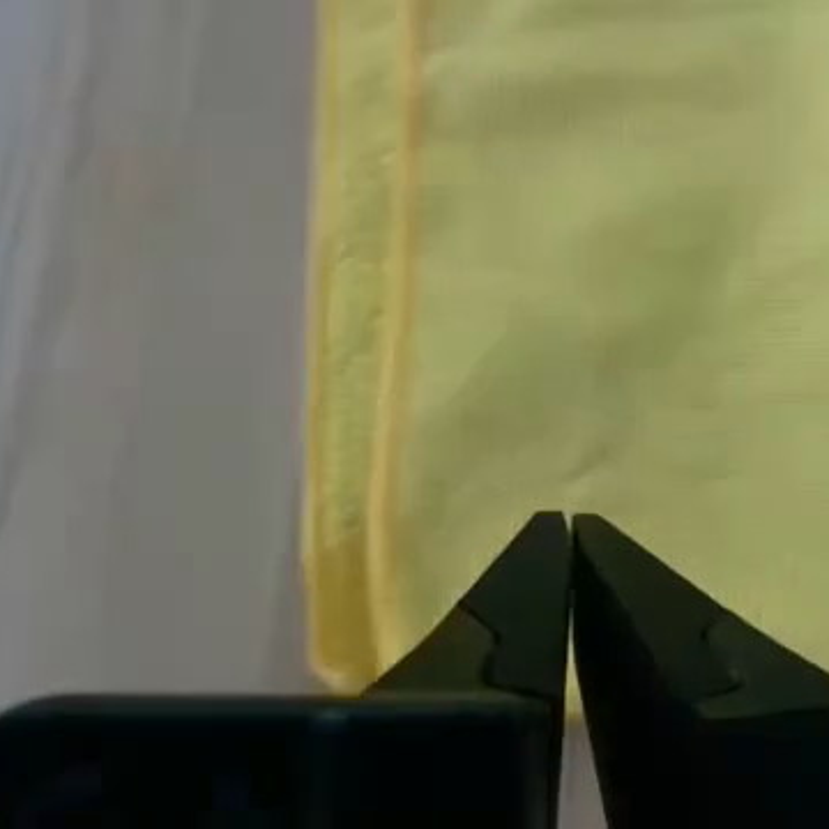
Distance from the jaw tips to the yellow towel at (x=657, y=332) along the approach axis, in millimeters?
73 mm
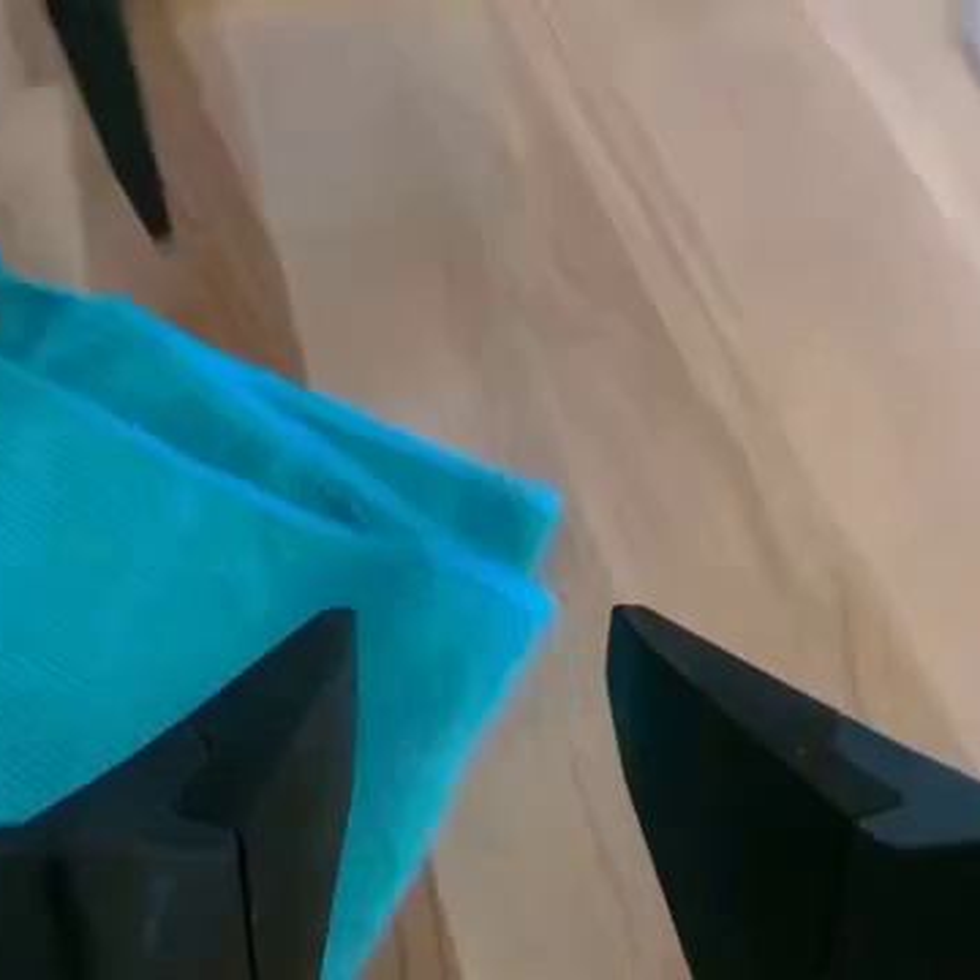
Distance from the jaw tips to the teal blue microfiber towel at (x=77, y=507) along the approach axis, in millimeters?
71 mm
